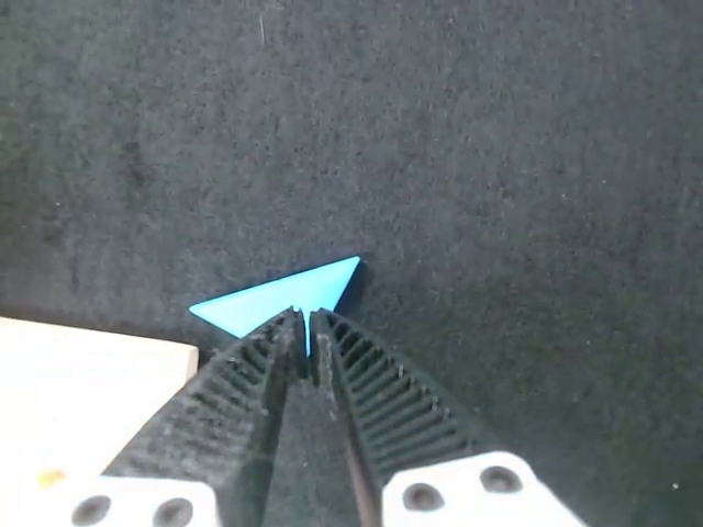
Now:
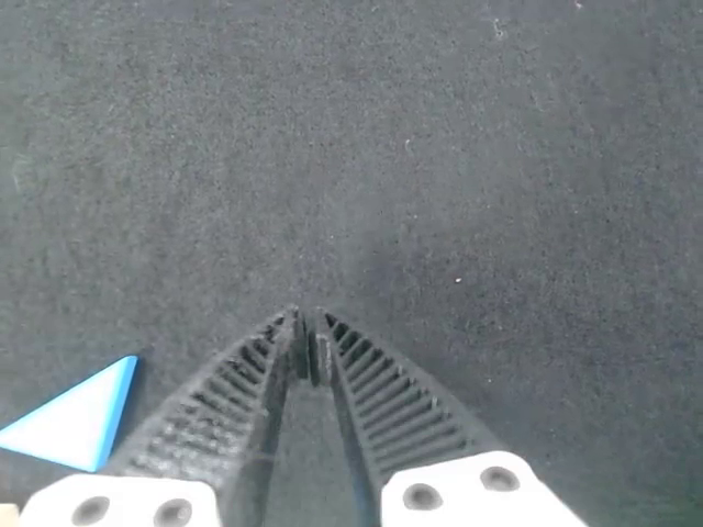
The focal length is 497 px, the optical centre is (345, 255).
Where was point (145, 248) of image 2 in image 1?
[390, 143]
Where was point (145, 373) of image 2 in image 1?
[362, 279]
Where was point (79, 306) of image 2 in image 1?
[304, 189]
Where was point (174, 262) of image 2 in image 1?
[419, 166]
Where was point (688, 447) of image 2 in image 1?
out of view
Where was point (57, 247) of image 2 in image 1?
[292, 117]
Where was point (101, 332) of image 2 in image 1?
[323, 222]
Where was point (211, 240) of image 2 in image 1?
[466, 152]
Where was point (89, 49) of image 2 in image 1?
out of view
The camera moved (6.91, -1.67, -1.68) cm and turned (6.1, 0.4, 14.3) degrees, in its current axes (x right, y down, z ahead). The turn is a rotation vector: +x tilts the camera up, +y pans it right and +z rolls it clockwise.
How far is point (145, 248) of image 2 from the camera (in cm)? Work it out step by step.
Same point in image 1: (390, 143)
Lens distortion: small
Corrected for the turn = (390, 143) rotated by (-6.1, -0.4, -14.3) degrees = (364, 190)
Disparity in x = 364 - 145 = 219 px
Pixels from centre = 364 - 345 = 19 px
Depth = (focal length * move right - pixels from centre * move ahead) / disparity = (497 * 6.91 - 19 * (-1.68)) / 219 = (3434.27 - (-31.92)) / 219 = 3466.19 / 219 = 15.8 cm
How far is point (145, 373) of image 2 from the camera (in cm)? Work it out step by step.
Same point in image 1: (362, 279)
Lens distortion: small
Corrected for the turn = (362, 279) rotated by (-6.1, -0.4, -14.3) degrees = (371, 327)
Disparity in x = 371 - 145 = 226 px
Pixels from centre = 371 - 345 = 26 px
Depth = (focal length * move right - pixels from centre * move ahead) / disparity = (497 * 6.91 - 26 * (-1.68)) / 226 = (3434.27 - (-43.68)) / 226 = 3477.95 / 226 = 15.4 cm
